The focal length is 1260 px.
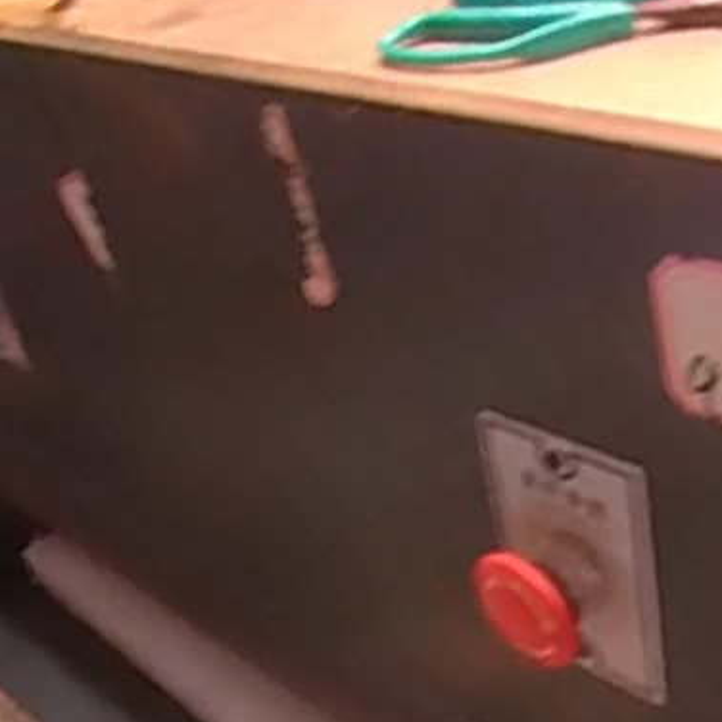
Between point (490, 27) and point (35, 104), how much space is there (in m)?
0.21

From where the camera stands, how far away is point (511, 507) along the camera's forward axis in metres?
0.39

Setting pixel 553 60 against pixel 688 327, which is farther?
pixel 553 60

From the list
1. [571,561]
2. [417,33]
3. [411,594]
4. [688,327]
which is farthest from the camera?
[411,594]

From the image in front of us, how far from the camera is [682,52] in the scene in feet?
1.31

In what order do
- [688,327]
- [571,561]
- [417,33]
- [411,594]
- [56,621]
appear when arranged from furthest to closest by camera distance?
[56,621]
[411,594]
[417,33]
[571,561]
[688,327]

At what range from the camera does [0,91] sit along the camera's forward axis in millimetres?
540

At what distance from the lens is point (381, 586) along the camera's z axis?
60.5cm

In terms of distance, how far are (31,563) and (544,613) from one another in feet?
1.44

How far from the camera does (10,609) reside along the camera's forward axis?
2.403ft

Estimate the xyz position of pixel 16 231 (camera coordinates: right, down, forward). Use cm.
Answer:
(-16.4, -6.2, 61.0)

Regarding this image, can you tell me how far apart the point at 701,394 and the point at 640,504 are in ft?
0.15

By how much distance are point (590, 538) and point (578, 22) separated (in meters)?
0.17

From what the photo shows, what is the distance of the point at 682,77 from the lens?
396mm

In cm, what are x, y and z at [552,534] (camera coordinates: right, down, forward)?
(5.8, 5.3, 38.1)

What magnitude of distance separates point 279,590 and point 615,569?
28.2 centimetres

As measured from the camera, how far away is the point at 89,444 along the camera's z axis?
774mm

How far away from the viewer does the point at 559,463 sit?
1.199ft

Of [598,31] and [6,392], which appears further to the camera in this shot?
[6,392]

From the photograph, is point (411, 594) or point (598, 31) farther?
point (411, 594)

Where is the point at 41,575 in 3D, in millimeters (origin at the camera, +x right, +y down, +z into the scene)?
(-181, 122, 721)

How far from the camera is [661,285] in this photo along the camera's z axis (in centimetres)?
29.9

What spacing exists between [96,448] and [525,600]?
0.46 metres
